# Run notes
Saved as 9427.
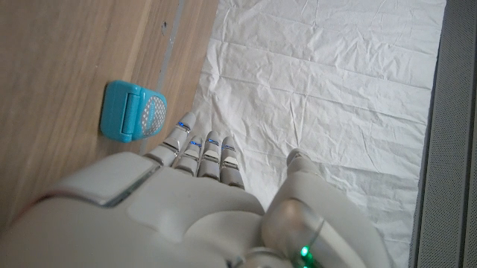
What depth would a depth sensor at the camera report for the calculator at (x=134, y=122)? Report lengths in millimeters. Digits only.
151
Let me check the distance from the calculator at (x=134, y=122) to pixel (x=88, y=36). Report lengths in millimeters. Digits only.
64
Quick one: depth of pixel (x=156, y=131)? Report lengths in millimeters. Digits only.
202
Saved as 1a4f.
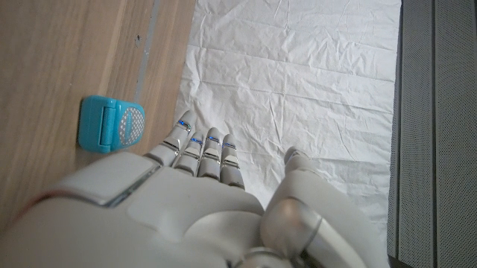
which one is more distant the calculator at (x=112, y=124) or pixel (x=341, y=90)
pixel (x=341, y=90)
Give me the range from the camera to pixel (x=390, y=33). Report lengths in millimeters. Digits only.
689
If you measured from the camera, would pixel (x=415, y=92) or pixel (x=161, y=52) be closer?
pixel (x=161, y=52)
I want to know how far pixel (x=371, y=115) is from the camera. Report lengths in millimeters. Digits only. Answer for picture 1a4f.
646
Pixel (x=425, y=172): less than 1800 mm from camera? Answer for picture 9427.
yes
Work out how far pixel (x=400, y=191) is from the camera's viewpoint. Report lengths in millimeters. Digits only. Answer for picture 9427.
580
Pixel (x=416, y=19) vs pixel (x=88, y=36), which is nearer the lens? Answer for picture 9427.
pixel (x=88, y=36)
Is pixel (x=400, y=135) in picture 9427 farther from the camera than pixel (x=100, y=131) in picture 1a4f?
yes
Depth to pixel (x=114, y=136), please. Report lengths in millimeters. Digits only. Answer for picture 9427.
147
